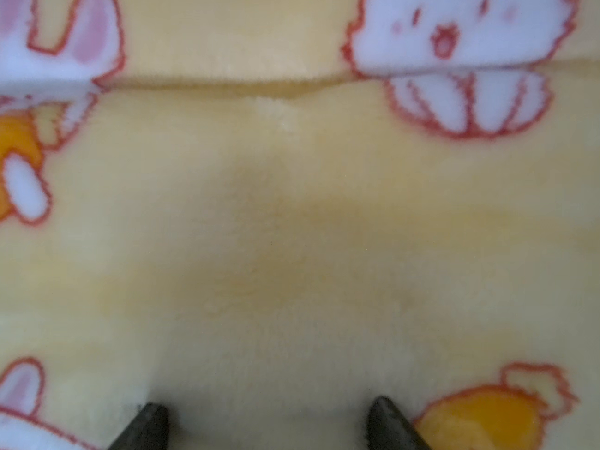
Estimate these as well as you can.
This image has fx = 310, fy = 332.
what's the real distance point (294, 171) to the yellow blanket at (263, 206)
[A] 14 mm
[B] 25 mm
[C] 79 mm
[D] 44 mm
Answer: A
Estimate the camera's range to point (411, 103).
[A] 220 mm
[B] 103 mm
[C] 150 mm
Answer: B
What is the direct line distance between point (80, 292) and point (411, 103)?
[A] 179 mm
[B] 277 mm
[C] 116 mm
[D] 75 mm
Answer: C
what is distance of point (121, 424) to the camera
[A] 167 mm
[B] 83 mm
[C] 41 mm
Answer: B
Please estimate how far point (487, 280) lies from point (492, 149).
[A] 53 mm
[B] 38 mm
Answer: B
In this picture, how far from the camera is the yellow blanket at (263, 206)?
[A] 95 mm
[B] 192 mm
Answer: A
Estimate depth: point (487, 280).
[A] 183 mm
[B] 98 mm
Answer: B
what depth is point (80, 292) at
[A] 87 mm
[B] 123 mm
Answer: A
